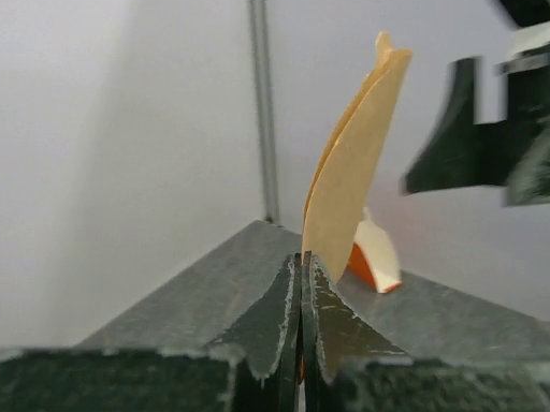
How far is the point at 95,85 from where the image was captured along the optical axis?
71.3 centimetres

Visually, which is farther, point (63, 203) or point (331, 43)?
point (331, 43)

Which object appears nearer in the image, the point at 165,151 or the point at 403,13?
the point at 403,13

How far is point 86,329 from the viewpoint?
0.812 m

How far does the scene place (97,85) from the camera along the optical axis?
71.5 centimetres

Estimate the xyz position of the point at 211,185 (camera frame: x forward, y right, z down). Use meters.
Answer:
(0.964, -0.128, -0.043)

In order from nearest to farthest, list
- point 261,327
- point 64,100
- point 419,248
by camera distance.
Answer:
point 261,327, point 64,100, point 419,248

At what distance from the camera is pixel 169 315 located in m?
0.839

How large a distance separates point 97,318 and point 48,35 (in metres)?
0.459

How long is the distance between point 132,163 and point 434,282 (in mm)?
591

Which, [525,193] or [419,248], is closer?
[525,193]

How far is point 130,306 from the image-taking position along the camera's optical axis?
869 millimetres

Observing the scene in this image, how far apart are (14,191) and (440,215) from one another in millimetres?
703

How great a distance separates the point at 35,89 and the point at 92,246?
0.858 ft

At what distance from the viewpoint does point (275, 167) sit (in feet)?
3.527

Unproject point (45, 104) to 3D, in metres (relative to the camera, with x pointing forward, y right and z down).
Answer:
(0.664, -0.316, -0.141)

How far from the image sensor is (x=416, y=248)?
93.0 cm

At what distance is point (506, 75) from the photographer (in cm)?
33.8

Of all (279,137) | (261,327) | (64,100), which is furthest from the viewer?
(279,137)

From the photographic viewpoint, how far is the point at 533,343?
71.7cm

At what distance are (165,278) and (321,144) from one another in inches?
16.30

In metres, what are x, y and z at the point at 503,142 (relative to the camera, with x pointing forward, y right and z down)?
(0.333, 0.170, -0.048)

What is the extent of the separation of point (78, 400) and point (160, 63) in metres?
0.823
